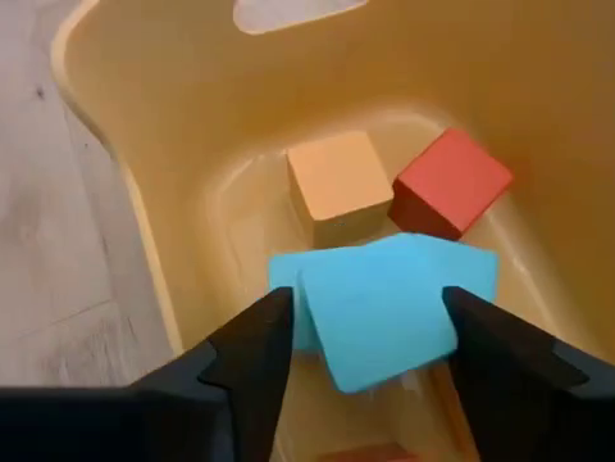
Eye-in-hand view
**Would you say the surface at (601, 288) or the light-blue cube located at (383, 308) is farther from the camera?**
the surface at (601, 288)

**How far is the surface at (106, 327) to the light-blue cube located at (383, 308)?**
10.8cm

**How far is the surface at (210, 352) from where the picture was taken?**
7.1cm

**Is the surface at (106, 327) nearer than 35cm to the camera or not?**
yes

